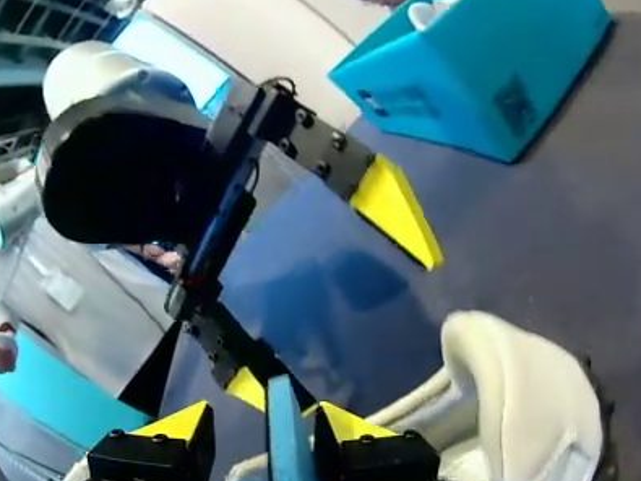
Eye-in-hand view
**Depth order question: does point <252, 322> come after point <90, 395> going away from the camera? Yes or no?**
No.

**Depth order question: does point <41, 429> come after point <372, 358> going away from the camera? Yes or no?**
Yes.

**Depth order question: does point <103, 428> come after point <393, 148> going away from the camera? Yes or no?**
Yes.

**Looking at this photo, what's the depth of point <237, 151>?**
The estimated depth of point <237, 151> from the camera is 14.7 centimetres.

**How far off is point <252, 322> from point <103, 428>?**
As the crow flies, point <103, 428> to point <252, 322> is 233.2 centimetres.

